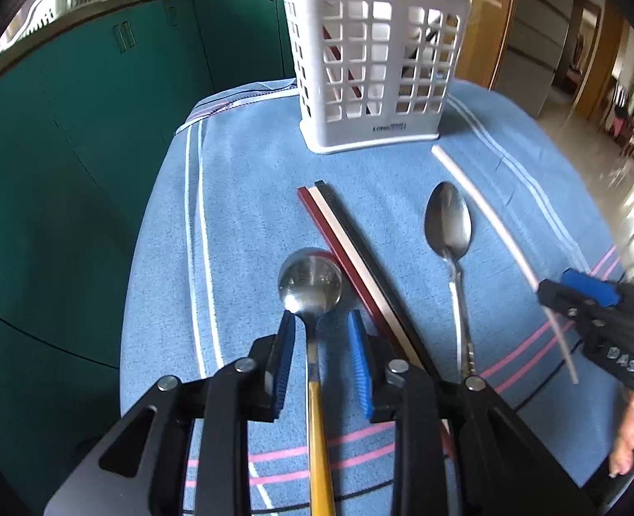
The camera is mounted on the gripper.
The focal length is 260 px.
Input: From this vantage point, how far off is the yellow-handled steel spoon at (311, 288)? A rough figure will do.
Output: Around 13 centimetres.
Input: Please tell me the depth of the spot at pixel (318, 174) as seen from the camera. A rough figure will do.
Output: It's roughly 20 centimetres from the lens.
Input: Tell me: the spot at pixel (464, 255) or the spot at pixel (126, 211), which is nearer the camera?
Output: Looks like the spot at pixel (464, 255).
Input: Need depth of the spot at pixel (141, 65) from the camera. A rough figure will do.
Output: Its depth is about 50 centimetres.
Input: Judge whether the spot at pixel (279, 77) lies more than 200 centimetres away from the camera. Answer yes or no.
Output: No.
